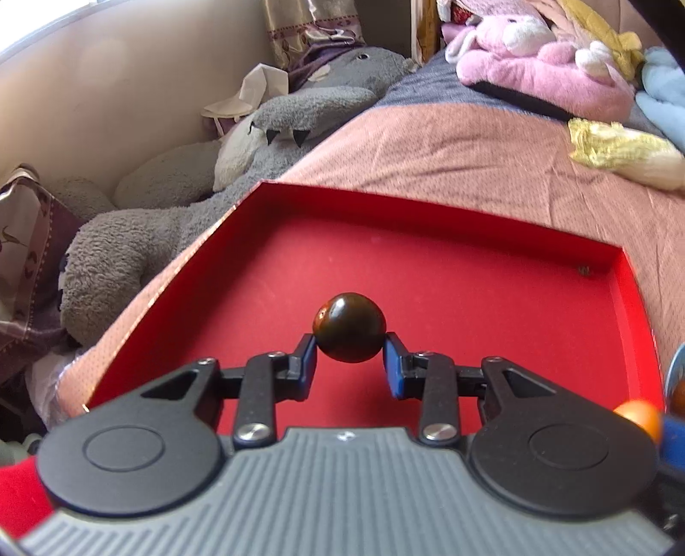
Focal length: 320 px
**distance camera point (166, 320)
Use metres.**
0.194 m

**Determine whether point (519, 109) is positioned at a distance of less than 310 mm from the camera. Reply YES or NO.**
NO

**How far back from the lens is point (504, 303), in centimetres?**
21.1 cm

